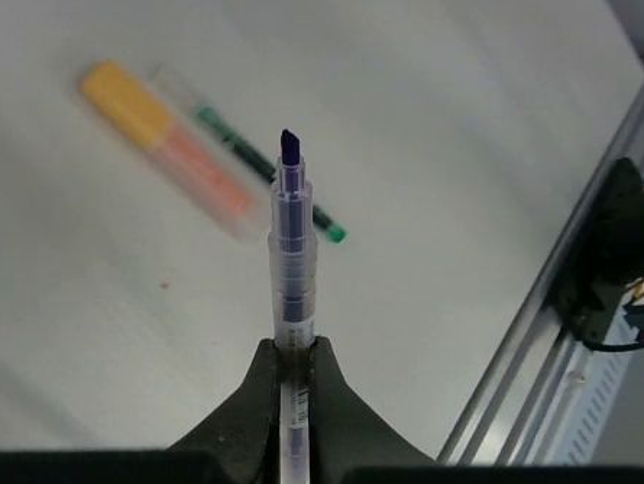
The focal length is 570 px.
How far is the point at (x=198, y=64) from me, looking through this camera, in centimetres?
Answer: Approximately 32.5 cm.
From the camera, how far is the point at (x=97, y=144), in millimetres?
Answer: Approximately 282 mm.
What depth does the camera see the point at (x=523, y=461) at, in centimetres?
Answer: Approximately 41.0 cm.
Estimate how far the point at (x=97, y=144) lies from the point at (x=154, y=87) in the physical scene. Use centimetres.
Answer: Approximately 4.7 cm.
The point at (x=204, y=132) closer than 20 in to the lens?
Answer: Yes.
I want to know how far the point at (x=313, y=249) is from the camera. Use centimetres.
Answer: Approximately 12.4 cm.
